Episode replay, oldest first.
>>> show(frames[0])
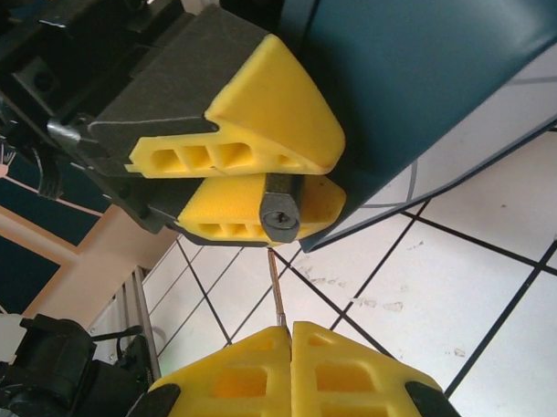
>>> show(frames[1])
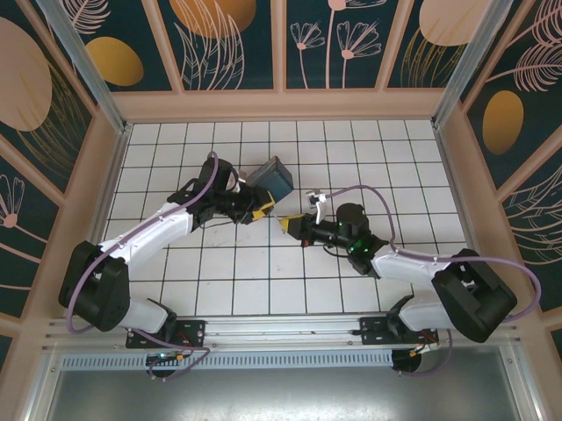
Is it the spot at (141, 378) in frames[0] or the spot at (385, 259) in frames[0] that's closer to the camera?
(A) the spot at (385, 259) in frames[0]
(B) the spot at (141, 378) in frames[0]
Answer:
(A) the spot at (385, 259) in frames[0]
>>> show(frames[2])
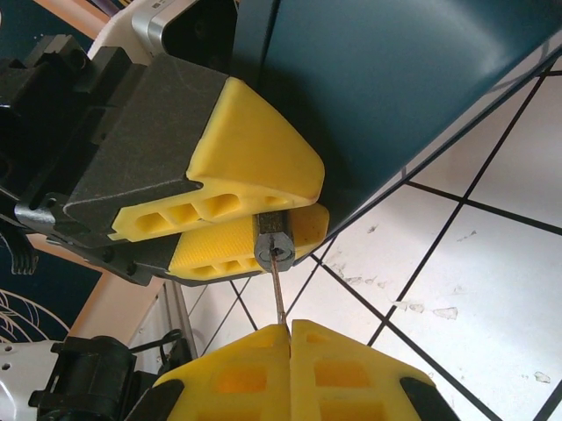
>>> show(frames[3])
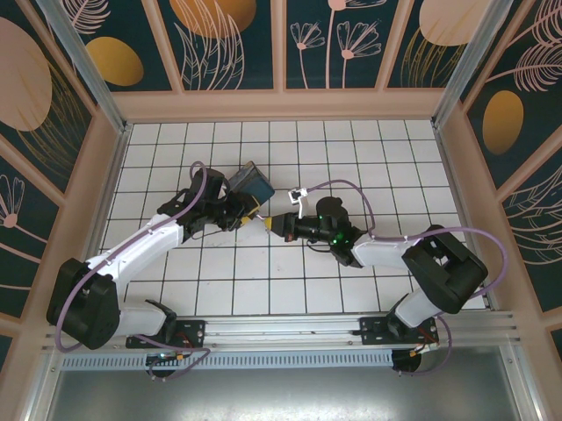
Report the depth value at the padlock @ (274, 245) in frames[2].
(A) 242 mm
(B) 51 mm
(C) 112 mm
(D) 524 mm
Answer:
(C) 112 mm
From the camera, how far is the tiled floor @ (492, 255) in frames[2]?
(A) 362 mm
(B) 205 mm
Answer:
(B) 205 mm
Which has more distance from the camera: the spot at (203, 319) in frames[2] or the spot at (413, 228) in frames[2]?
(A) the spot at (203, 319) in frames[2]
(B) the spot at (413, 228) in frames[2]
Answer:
(A) the spot at (203, 319) in frames[2]
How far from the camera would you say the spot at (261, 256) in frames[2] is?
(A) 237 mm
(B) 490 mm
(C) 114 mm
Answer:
(C) 114 mm
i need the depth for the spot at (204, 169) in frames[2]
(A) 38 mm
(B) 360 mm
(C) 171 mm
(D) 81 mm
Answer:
(D) 81 mm
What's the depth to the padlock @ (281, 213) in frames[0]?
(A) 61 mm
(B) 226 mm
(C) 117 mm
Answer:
(C) 117 mm
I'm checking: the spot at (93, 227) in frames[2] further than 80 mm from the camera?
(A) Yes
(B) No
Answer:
(A) Yes
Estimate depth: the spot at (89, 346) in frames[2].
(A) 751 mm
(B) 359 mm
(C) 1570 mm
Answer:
(B) 359 mm
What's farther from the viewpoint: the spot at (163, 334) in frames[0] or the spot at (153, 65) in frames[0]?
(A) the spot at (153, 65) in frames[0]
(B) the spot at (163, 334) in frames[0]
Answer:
(B) the spot at (163, 334) in frames[0]
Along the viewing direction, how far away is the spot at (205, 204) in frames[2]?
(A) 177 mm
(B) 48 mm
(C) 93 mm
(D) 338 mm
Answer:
(C) 93 mm
